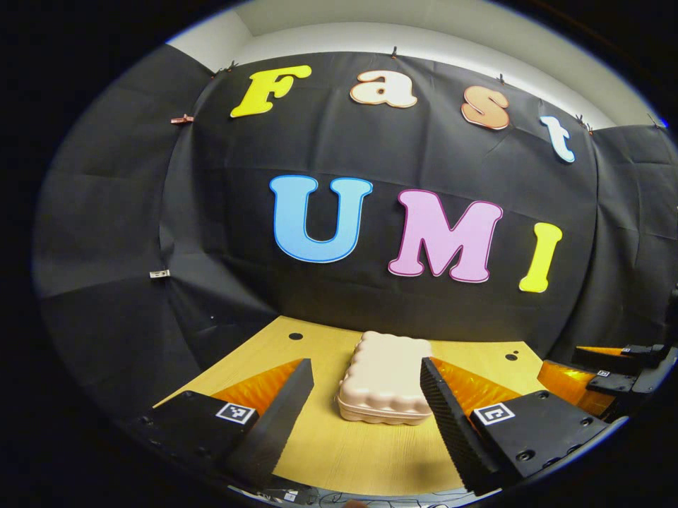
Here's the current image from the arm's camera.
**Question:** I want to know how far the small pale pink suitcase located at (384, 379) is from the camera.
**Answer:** 41.4 cm

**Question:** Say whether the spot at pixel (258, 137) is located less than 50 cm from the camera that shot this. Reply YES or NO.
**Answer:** NO

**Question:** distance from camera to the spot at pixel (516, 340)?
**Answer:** 71.2 cm

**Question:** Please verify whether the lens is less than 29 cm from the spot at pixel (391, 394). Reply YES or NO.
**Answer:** NO

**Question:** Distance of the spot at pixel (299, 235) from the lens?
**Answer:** 76.9 cm

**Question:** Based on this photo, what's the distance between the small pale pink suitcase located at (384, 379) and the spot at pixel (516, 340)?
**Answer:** 75.6 cm

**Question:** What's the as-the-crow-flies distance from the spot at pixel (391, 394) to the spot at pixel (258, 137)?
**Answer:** 97.0 cm

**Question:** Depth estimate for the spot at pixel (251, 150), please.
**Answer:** 72.8 cm

